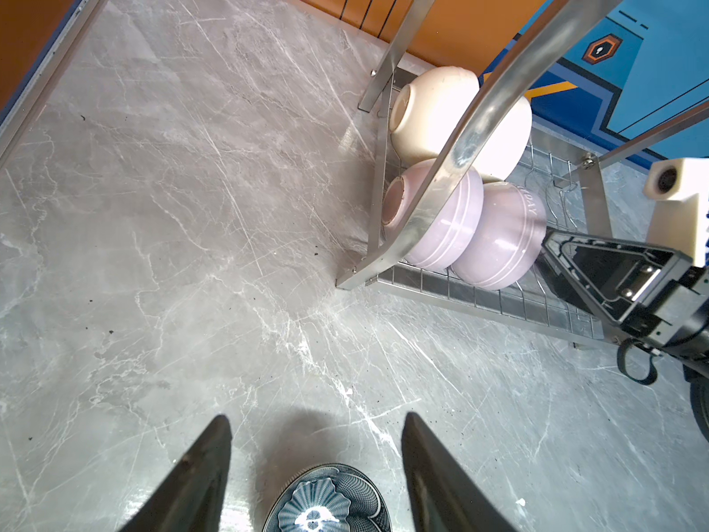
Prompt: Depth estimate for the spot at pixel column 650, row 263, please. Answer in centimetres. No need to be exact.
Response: about 26 cm

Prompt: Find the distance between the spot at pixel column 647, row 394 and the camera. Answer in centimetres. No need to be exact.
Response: about 52 cm

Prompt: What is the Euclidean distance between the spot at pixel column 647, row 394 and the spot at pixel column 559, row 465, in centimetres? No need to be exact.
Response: about 21 cm

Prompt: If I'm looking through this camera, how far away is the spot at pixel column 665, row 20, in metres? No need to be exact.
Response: about 0.49 m

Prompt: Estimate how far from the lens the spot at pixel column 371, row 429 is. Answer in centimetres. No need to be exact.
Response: about 34 cm

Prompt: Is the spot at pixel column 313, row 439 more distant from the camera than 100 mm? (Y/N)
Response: Y

